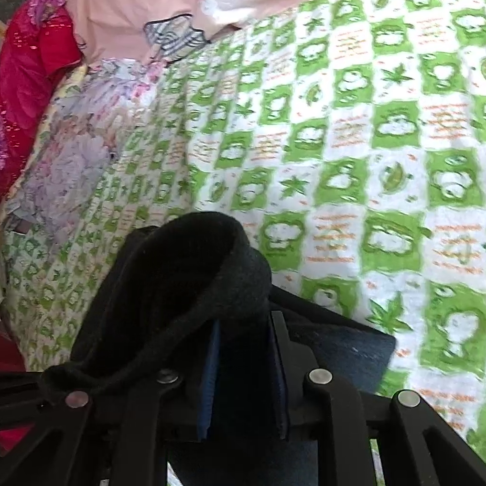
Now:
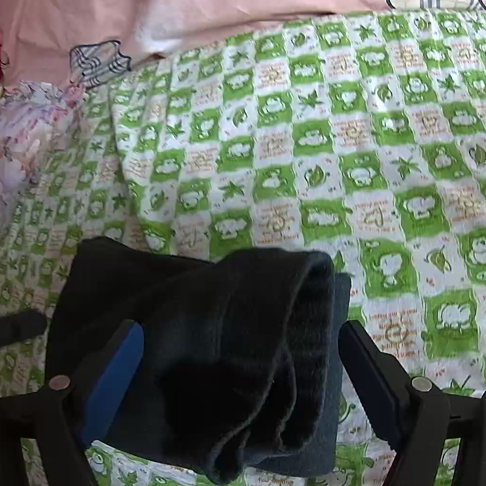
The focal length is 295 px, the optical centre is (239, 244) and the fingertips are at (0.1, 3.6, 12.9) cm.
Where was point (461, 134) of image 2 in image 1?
out of view
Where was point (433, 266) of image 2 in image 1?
out of view
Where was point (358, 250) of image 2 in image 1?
[423, 296]
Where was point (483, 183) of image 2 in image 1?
out of view
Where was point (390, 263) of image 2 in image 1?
[460, 325]
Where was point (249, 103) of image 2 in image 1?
[324, 79]
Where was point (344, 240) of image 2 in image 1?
[409, 279]
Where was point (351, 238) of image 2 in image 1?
[418, 278]
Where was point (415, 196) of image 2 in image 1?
out of view
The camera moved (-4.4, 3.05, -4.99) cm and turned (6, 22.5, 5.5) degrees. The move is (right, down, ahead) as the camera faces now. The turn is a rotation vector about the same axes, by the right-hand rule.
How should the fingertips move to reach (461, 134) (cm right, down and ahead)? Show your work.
Same point in image 1: out of view, so can't triangulate
Estimated depth ≈ 20.6 cm
Right of the camera ≈ 21.0 cm
Down from the camera ≈ -10.4 cm
From the fingertips = (right, down, depth) − fingertips = (21.0, -10.4, 20.6) − (0.1, 3.6, 12.9) = (20.9, -14.0, 7.7) cm
Would closing now pinch that exact spot? no
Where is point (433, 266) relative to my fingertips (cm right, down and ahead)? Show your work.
Same point in image 1: out of view, so can't triangulate
Estimated depth ≈ 17.1 cm
Right of the camera ≈ 13.4 cm
Down from the camera ≈ 1.5 cm
From the fingertips = (right, down, depth) − fingertips = (13.4, 1.5, 17.1) − (0.1, 3.6, 12.9) = (13.3, -2.1, 4.2) cm
Would closing now pinch that exact spot? no
